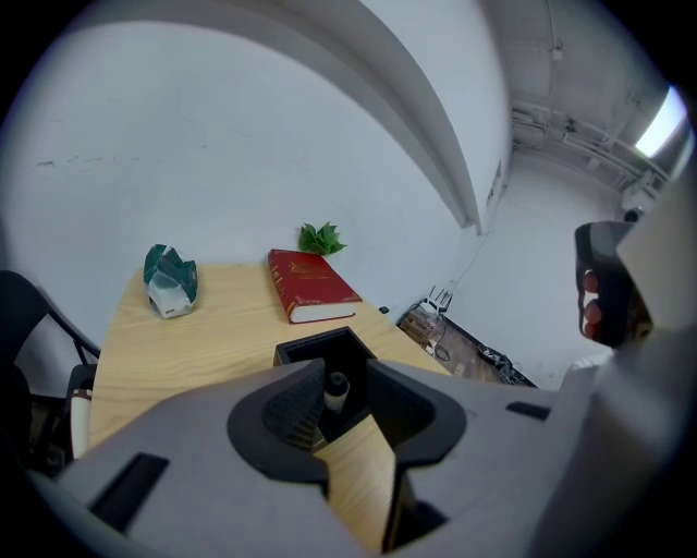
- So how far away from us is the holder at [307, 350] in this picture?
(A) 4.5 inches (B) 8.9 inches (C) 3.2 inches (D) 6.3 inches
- D
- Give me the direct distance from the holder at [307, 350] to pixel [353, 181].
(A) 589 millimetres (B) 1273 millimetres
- A
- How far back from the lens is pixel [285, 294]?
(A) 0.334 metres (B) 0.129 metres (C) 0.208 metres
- A
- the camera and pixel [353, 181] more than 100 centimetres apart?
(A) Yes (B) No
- B
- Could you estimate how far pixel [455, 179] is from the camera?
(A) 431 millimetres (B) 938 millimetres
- B
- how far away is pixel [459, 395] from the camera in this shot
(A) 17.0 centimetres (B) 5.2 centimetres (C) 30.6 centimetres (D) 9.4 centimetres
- B
